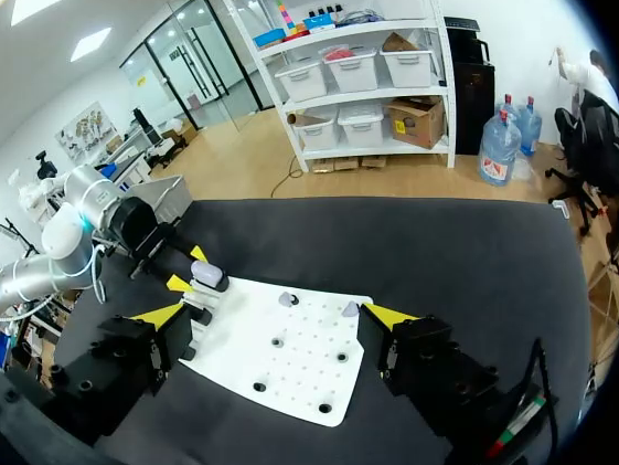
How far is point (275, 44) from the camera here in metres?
1.07

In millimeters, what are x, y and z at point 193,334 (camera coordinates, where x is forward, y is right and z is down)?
(292, -167, 153)

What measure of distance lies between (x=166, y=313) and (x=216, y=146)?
3.23 m

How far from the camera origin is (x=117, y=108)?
9.094ft

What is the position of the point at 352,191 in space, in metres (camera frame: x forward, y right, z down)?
(1.536, 0.291, -0.271)

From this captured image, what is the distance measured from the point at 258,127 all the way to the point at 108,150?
2.83 m

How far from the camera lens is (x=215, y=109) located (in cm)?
343.0

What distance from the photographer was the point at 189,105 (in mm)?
3356

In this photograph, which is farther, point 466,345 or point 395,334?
point 466,345

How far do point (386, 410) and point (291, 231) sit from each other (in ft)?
0.99

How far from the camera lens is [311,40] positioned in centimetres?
100.2

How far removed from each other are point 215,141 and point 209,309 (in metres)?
3.21

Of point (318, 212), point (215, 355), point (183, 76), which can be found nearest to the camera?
point (215, 355)

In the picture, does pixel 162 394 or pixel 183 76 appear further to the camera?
pixel 183 76

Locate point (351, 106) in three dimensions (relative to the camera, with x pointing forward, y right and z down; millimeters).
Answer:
(1501, 326, -903)

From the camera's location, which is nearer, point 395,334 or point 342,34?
point 395,334

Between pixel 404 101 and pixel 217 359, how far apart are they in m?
1.62

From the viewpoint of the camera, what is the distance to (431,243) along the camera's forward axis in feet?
0.96

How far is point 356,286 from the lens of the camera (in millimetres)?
291

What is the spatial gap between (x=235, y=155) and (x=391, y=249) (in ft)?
8.13

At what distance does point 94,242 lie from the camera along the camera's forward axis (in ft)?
0.95

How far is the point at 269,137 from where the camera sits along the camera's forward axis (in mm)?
2464

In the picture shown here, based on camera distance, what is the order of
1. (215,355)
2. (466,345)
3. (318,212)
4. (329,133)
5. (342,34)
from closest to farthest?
(466,345), (215,355), (318,212), (342,34), (329,133)
